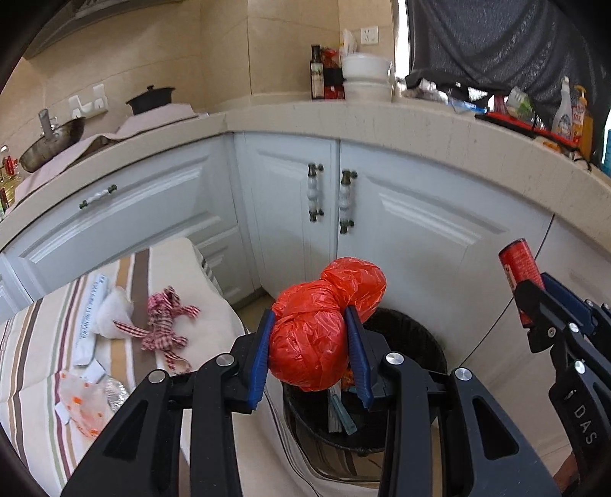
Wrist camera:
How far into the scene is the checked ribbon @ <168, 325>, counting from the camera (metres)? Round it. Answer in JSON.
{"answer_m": 0.19}
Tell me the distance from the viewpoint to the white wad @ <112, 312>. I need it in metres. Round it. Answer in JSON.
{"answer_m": 0.17}
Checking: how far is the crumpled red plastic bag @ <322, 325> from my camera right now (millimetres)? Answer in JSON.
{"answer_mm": 104}
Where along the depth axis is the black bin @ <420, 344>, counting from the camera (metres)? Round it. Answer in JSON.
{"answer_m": 0.39}
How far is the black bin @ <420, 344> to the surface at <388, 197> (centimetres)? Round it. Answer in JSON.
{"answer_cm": 27}
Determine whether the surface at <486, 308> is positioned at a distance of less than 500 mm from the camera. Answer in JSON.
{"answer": true}
